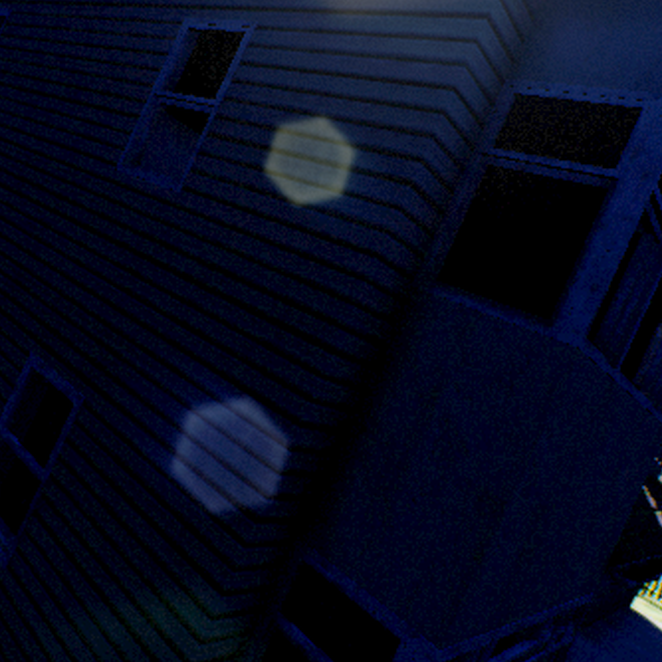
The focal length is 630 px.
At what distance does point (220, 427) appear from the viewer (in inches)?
172

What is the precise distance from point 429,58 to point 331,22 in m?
1.01

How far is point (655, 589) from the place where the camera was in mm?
23040

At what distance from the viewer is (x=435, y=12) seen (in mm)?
4219

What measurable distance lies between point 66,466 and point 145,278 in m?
1.69

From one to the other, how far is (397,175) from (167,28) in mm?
3345

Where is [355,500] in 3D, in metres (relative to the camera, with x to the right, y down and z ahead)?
(0.14, 1.11, 4.33)

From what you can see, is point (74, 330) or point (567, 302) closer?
point (567, 302)

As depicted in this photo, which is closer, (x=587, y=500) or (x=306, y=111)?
(x=306, y=111)

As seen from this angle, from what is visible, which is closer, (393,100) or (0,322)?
(393,100)

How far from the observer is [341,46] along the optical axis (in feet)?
15.1

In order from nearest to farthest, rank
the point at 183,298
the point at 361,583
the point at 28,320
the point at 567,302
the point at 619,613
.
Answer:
the point at 567,302, the point at 361,583, the point at 183,298, the point at 28,320, the point at 619,613

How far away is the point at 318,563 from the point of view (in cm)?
437

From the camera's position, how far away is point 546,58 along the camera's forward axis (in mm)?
4321

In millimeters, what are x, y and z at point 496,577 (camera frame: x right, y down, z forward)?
(1012, 1531, 4212)

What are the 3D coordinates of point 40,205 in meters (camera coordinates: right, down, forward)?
(-3.09, -1.34, 6.39)

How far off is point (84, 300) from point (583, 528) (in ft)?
15.6

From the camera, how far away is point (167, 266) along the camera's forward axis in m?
5.07

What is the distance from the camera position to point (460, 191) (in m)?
4.43

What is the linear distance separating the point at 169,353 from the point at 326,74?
7.95 ft

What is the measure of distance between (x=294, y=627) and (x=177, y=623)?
0.78 meters

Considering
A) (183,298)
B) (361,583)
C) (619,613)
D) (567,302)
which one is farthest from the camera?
(619,613)

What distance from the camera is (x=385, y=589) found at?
13.4 feet
